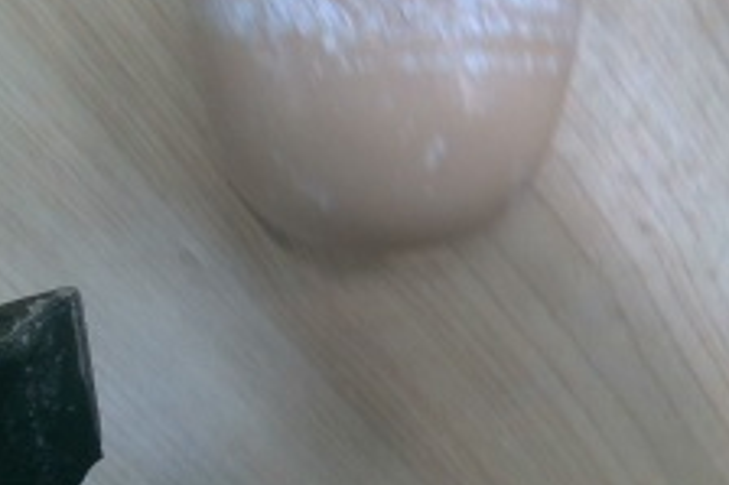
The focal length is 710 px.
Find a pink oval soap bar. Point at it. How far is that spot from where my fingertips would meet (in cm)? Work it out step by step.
Where the fingertips would meet: pixel (458, 330), depth ≈ 11.2 cm
Pink oval soap bar: pixel (385, 4), depth ≈ 9.3 cm
Forward = object depth − fingertip depth = 9.3 − 11.2 = -1.9 cm
Right of the fingertips ≈ -1.1 cm
Down from the fingertips ≈ -4.4 cm
Straight-line distance = √(forward² + right² + down²) = √((-1.9)² + (-1.1)² + (-4.4)²) = 4.9 cm
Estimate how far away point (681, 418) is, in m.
0.14
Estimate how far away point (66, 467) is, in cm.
8.3
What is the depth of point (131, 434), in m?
0.14
